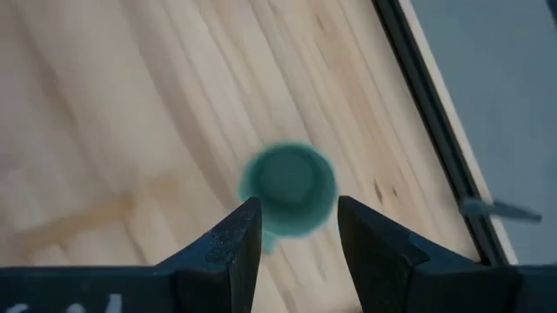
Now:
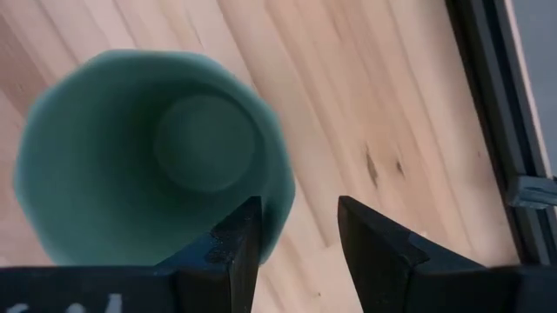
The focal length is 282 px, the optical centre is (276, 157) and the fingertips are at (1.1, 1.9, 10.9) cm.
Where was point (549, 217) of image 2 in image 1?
[488, 226]
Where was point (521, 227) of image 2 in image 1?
[475, 233]
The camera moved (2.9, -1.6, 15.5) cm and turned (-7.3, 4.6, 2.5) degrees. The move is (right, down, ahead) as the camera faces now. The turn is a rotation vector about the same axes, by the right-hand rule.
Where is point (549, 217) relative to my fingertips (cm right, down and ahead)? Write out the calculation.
Match in image 1: (488, 226)
Lens distortion: small
Corrected for the turn = (488, 226) rotated by (7.3, -4.6, -2.5) degrees = (453, 178)
Disparity in x = 453 - 549 = -96 px
Pixels from centre = 453 - 276 = 177 px
Depth = (focal length * move right - pixels from centre * move ahead) / disparity = (282 * 2.9 - 177 * 15.5) / (-96) = (817.8 - 2743.5) / (-96) = -1925.7 / (-96) = 20.1 cm
Right of the camera ~ 19.7 cm
Down from the camera ~ 4.3 cm
From the fingertips = (right, down, depth) - fingertips = (19.7, 4.3, 20.1) - (1.1, 1.9, 10.9) = (18.6, 2.4, 9.2) cm
Between the fingers? no
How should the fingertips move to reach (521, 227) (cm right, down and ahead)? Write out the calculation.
Match in image 1: (475, 233)
Lens distortion: small
Corrected for the turn = (475, 233) rotated by (7.3, -4.6, -2.5) degrees = (441, 185)
Disparity in x = 441 - 521 = -80 px
Pixels from centre = 441 - 276 = 165 px
Depth = (focal length * move right - pixels from centre * move ahead) / disparity = (282 * 2.9 - 165 * 15.5) / (-80) = (817.8 - 2557.5) / (-80) = -1739.7 / (-80) = 21.7 cm
Right of the camera ~ 19.2 cm
Down from the camera ~ 5.5 cm
From the fingertips = (right, down, depth) - fingertips = (19.2, 5.5, 21.7) - (1.1, 1.9, 10.9) = (18.1, 3.6, 10.8) cm
Between the fingers? no
